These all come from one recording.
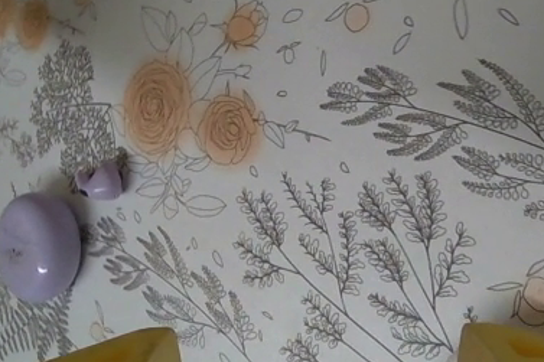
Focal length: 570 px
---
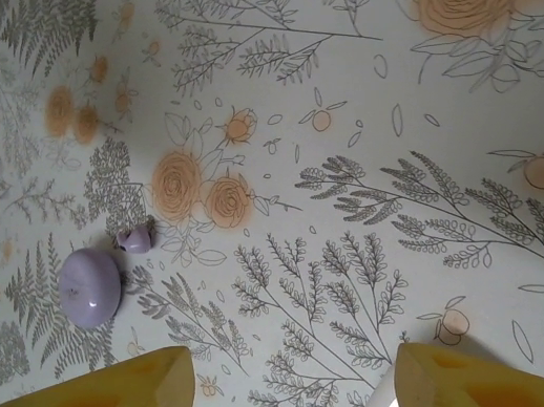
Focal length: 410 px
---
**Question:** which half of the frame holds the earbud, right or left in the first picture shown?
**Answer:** left

